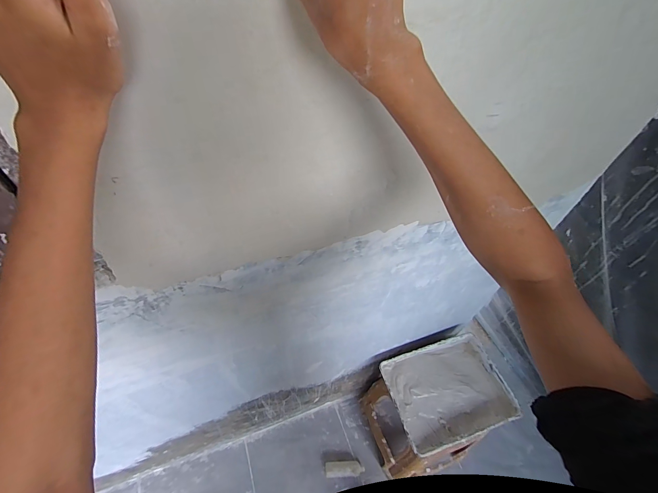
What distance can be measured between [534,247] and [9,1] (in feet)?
1.22

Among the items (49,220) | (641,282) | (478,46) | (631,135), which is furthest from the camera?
(641,282)

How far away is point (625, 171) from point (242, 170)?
0.83m

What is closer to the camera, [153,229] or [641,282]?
[153,229]

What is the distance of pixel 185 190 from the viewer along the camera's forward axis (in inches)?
13.19

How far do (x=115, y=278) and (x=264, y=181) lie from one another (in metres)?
0.23

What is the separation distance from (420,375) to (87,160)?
102.8 centimetres

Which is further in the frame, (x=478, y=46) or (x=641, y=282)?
(x=641, y=282)

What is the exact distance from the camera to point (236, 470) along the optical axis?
1.19 metres

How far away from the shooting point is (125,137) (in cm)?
27.6

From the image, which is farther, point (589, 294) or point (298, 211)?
point (589, 294)

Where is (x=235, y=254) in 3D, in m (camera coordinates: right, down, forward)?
(-0.132, 0.011, 0.444)

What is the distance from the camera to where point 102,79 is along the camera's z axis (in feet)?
0.66

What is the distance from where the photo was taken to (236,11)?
241mm

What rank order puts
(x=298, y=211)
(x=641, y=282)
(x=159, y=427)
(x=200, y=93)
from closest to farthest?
(x=200, y=93) → (x=298, y=211) → (x=641, y=282) → (x=159, y=427)

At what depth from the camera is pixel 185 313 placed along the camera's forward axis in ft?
1.64

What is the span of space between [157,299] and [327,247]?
0.26 meters

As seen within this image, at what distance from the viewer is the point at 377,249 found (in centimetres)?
55.9

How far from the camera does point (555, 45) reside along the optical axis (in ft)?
1.22

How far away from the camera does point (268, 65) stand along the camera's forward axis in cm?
27.6

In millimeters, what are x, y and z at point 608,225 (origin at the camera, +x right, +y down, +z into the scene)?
(691, -52, 774)

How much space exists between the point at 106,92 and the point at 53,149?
50mm

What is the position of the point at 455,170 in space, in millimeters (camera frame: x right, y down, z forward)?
(102, -61, 252)
